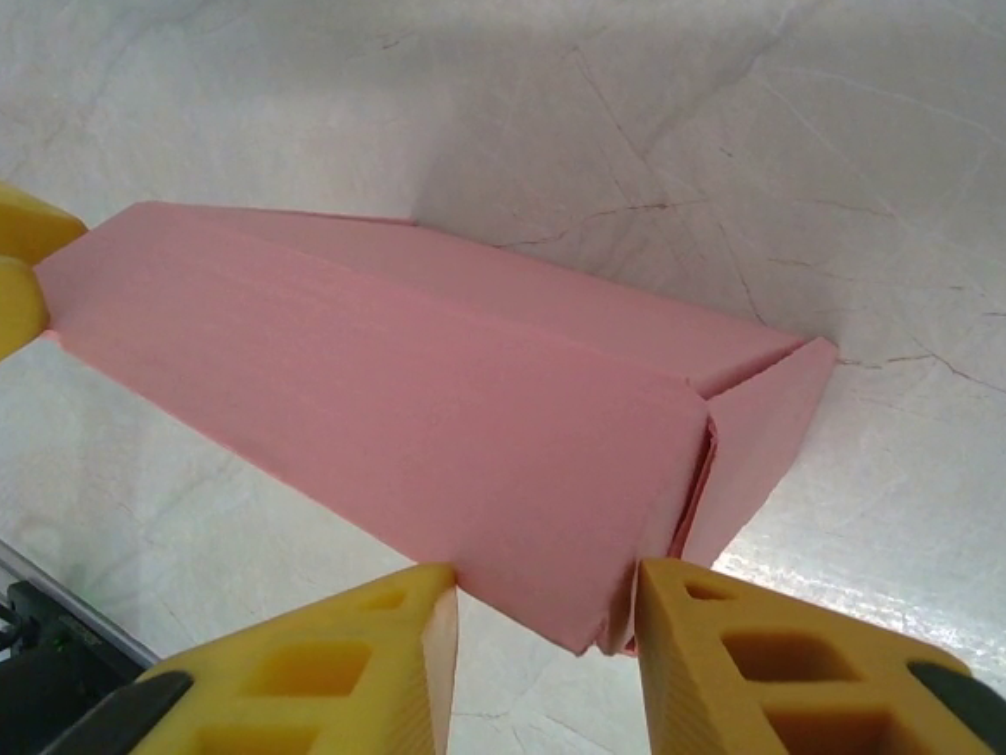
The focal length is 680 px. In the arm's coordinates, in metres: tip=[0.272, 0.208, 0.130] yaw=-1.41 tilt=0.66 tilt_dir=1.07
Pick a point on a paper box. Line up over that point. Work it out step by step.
Paper box: pixel (534, 425)
Spot straight below the gripper: (543, 598)
Offset right in the image ≈ -0.006 m
Offset up in the image ≈ 0.022 m
Image right, in the arm's axes = (cos(yaw), sin(yaw)) = (cos(-1.41), sin(-1.41)) = (0.160, -0.987)
Image up, in the arm's axes = (-sin(yaw), cos(yaw)) = (0.987, 0.160)
Move = offset right · image right + offset up · image up = -0.006 · (0.160, -0.987) + 0.022 · (0.987, 0.160) = (0.021, 0.009) m
New position = tip + move = (0.272, 0.208) + (0.021, 0.009) = (0.293, 0.217) m
Distance to move = √(0.021² + 0.009²) = 0.023 m
Already lined up (within 0.02 m)? 0.023 ≥ 0.02, so no
